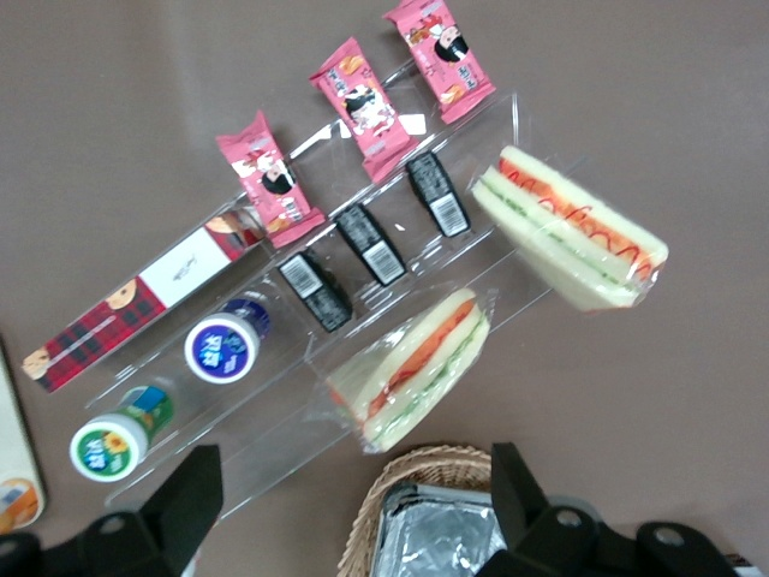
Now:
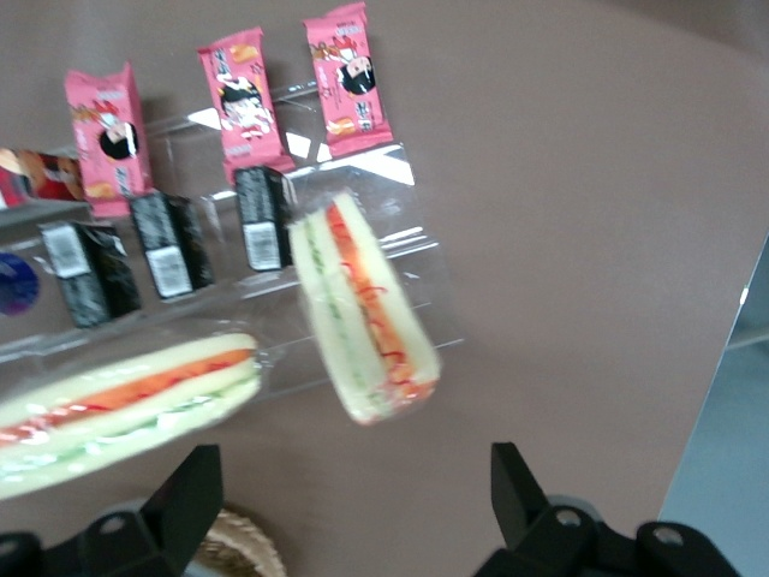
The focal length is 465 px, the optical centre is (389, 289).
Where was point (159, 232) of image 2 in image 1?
[366, 234]
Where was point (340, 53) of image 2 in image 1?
[430, 31]
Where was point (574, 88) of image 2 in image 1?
out of view
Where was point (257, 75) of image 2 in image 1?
[369, 78]
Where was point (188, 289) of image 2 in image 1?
[401, 271]
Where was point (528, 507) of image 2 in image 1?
on the gripper
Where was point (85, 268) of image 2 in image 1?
[319, 284]
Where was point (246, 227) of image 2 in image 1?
[432, 205]
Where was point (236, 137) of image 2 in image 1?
[369, 138]
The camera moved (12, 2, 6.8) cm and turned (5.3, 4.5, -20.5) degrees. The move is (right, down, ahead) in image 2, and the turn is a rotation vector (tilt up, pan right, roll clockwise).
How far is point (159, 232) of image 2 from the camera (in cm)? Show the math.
Match in image 1: (366, 234)
Lens distortion: small
Corrected for the turn = (366, 234) rotated by (-5.3, -4.5, 20.5) degrees = (343, 265)
Shift in x = 343 − 159 = 184 px
Pixels from centre = 343 − 389 = -46 px
Depth = (focal length × move right − pixels from centre × move ahead) / shift = (465 × 12 − (-46) × 6.8) / 184 = (5580 − (-312.8)) / 184 = 5892.8 / 184 = 32.0 cm
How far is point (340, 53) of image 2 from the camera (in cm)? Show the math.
Match in image 1: (430, 31)
Lens distortion: small
Corrected for the turn = (430, 31) rotated by (-5.3, -4.5, 20.5) degrees = (469, 109)
Shift in x = 469 − 340 = 129 px
Pixels from centre = 469 − 389 = 80 px
Depth = (focal length × move right − pixels from centre × move ahead) / shift = (465 × 12 − 80 × 6.8) / 129 = (5580 − 544) / 129 = 5036 / 129 = 39.0 cm
